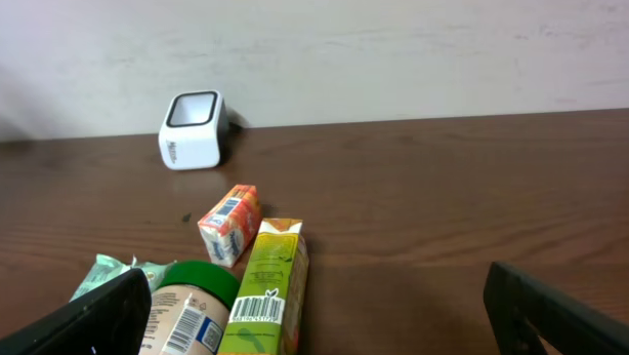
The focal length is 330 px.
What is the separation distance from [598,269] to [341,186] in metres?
0.267

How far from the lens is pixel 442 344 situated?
0.247 meters

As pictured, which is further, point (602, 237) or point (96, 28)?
point (96, 28)

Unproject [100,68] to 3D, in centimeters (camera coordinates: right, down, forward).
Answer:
(-38.3, -19.6, 58.6)

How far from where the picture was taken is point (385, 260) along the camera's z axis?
12.65 inches

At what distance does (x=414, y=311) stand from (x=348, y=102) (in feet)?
1.319

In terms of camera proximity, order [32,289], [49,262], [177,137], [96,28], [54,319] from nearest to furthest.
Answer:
[54,319]
[32,289]
[49,262]
[177,137]
[96,28]

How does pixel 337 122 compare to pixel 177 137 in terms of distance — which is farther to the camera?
pixel 337 122

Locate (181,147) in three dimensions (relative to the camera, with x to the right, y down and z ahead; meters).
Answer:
(-0.194, -0.044, 0.483)

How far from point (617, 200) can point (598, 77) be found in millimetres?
292

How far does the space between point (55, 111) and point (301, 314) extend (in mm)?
662

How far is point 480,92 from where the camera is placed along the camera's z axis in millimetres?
569

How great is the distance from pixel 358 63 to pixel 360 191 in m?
0.247

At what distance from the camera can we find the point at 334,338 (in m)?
0.258

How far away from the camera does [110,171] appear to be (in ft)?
1.714

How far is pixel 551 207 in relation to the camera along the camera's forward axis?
36.7 centimetres

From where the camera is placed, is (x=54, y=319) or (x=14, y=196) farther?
(x=14, y=196)

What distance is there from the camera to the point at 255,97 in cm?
59.8

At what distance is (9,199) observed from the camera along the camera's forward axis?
0.476 m

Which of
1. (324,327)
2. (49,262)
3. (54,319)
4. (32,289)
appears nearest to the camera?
(54,319)

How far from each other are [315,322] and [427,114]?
0.447 m

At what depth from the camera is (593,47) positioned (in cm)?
52.2

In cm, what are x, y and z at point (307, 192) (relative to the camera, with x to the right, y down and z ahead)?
(-0.9, 1.9, 43.0)
